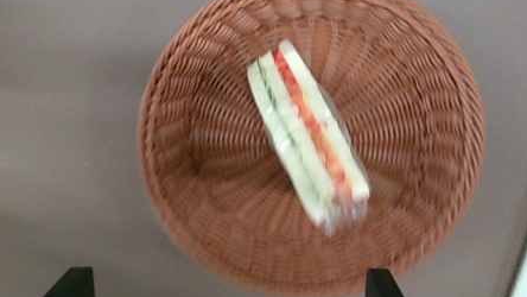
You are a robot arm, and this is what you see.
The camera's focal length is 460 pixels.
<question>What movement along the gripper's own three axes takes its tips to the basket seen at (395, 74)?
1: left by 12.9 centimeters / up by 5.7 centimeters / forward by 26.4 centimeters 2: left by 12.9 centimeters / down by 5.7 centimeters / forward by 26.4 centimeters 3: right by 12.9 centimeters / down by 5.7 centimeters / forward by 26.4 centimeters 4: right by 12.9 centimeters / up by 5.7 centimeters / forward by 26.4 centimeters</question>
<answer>4</answer>
